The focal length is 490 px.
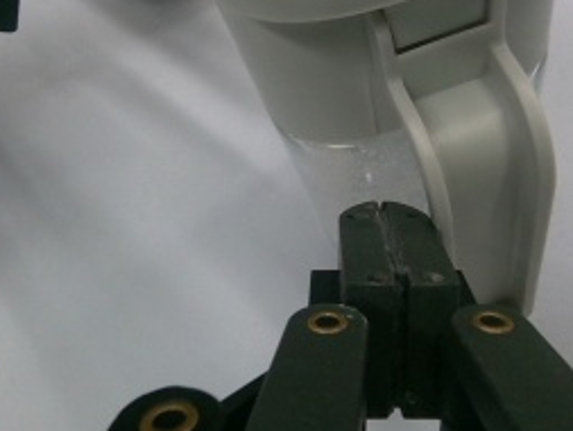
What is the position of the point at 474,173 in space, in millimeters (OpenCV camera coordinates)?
(36, -8, 90)

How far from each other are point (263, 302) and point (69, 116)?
16.1 centimetres

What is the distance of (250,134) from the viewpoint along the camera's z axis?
0.726 feet

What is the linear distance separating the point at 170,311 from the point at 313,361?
5.23 inches

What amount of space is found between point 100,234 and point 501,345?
188mm

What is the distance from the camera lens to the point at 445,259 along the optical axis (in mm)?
80

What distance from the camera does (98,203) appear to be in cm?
22.8

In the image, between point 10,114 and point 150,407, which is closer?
point 150,407

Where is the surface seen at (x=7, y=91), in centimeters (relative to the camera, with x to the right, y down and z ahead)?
(-15.6, -7.0, 29.7)

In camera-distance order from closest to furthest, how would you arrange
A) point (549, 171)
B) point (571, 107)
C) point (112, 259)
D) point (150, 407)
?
point (150, 407)
point (549, 171)
point (571, 107)
point (112, 259)

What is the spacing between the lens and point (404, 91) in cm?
10.9

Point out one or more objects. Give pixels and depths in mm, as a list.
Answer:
- handle [497, 162]: 88 mm

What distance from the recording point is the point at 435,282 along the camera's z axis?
2.93 inches

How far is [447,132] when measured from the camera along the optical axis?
91mm

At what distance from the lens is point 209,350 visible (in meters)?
0.173

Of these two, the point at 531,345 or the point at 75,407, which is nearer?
the point at 531,345

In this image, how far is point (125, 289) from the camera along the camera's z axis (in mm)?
198
